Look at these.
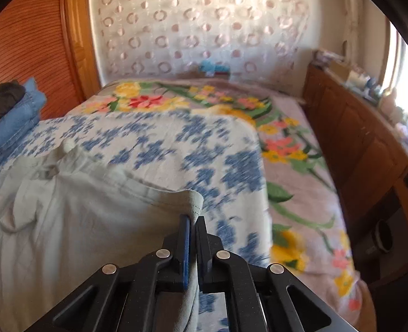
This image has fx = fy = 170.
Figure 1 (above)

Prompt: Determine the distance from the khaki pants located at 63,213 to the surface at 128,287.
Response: ~12.9 centimeters

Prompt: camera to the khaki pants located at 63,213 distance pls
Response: ~12.6 centimeters

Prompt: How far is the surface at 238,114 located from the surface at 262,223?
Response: ~79.3 centimeters

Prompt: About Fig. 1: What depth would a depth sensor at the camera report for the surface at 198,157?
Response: ~20.2 centimeters

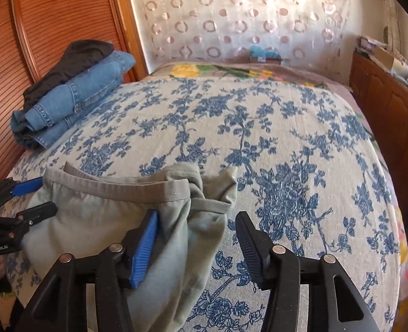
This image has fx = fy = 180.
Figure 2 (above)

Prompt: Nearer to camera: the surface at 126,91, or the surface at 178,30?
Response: the surface at 126,91

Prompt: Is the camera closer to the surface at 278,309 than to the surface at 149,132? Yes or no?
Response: yes

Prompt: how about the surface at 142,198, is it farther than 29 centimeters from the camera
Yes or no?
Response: no

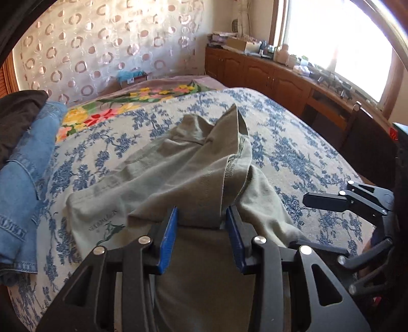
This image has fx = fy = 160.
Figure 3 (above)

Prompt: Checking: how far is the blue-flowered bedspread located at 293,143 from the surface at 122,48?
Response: ~193.0 centimeters

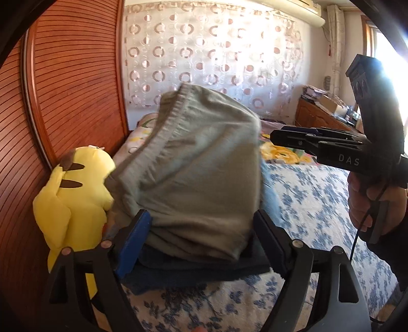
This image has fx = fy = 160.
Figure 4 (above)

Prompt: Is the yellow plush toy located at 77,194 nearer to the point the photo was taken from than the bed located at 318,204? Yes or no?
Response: no

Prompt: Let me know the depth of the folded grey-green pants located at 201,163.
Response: ~13.4 centimeters

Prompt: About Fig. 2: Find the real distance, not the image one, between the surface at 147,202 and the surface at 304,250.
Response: ~12.5 centimeters

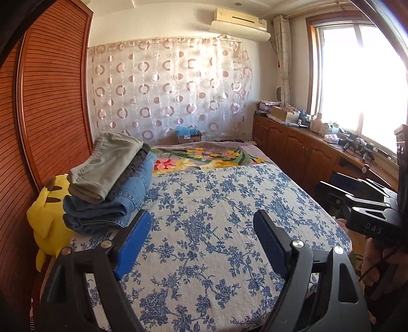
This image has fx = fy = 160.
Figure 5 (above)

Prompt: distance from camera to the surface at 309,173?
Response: ~132.6 centimeters

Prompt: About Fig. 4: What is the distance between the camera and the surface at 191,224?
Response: ~10.9 centimeters

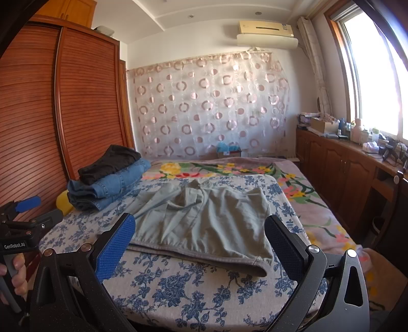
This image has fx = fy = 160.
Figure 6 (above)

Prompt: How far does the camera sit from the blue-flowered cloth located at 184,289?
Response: ~18.9 centimeters

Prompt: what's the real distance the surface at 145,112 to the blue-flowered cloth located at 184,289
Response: ~240.3 centimeters

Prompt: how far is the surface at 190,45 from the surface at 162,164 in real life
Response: ~177.1 centimeters

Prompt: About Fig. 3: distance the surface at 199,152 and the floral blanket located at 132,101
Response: ~95.1 centimeters

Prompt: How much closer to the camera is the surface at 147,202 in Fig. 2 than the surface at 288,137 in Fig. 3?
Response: 12.6 centimeters

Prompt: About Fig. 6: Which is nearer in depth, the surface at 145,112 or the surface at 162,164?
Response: the surface at 162,164

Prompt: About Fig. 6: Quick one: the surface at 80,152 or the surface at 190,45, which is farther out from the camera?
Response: the surface at 190,45

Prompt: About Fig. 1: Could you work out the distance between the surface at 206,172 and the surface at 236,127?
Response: ~10.2 centimeters

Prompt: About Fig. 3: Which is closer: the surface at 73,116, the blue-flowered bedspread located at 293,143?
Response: the blue-flowered bedspread located at 293,143

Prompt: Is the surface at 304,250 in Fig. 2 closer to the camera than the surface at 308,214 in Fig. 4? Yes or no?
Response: yes

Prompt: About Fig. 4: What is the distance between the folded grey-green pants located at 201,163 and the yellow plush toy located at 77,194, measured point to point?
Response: ~41.7 centimeters

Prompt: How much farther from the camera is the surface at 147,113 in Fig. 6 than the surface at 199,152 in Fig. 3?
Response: 202.5 centimeters

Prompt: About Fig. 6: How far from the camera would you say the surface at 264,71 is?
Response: ~171.4 centimeters

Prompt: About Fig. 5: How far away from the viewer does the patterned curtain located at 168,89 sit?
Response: ~184.3 centimeters

